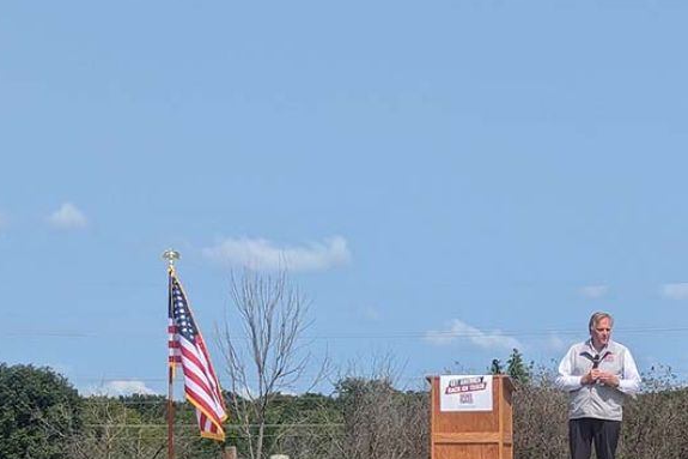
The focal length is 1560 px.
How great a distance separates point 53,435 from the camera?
27502 mm

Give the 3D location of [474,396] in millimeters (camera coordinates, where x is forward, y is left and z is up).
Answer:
(13942, -1173, -1500)

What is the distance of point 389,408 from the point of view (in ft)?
82.0

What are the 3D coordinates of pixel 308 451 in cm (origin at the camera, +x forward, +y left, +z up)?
(2561, 59, -365)

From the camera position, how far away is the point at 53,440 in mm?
27529

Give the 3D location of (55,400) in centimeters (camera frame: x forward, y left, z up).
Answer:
(2758, 502, -300)

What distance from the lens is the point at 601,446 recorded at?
13.3 meters

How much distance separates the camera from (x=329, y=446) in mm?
25380

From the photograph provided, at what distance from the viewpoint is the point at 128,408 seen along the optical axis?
30.5 m

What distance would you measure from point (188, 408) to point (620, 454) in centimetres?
1120

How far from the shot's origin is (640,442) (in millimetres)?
23155

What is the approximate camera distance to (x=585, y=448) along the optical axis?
13210 millimetres

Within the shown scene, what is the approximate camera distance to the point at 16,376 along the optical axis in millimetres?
27507

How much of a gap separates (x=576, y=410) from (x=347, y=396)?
12.6 meters
